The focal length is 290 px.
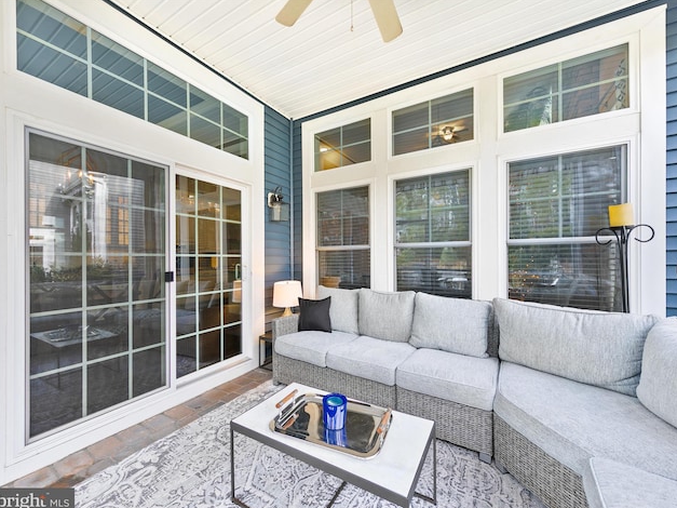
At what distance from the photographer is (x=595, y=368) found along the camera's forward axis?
6.11 feet

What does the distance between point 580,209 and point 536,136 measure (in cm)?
77

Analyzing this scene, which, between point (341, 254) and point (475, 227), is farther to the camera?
point (341, 254)

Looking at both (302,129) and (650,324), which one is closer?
(650,324)

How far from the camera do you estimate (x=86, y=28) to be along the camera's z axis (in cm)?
219

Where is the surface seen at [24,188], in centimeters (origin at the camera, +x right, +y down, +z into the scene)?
(-203, -42, 186)

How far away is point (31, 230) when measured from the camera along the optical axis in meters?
1.90

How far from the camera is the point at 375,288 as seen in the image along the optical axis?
356cm

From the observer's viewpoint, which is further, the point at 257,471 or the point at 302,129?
the point at 302,129

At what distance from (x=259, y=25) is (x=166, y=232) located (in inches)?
79.6

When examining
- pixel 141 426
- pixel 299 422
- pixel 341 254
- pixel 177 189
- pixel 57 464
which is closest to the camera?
pixel 299 422

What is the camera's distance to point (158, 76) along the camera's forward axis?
2651 millimetres

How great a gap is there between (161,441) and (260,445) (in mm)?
747

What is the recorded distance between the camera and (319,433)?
1481 millimetres

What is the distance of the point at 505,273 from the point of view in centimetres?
289

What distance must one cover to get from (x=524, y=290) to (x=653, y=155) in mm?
1423

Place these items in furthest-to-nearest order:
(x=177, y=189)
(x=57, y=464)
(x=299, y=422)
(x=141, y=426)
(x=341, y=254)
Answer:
1. (x=341, y=254)
2. (x=177, y=189)
3. (x=141, y=426)
4. (x=57, y=464)
5. (x=299, y=422)

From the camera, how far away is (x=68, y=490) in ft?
5.44

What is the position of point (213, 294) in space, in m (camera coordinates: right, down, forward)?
(-1.37, 0.44, 3.15)

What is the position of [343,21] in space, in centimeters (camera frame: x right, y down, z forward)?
(5, -201, 253)

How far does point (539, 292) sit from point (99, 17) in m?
4.36

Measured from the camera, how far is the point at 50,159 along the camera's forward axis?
6.56 feet

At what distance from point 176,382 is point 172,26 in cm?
322
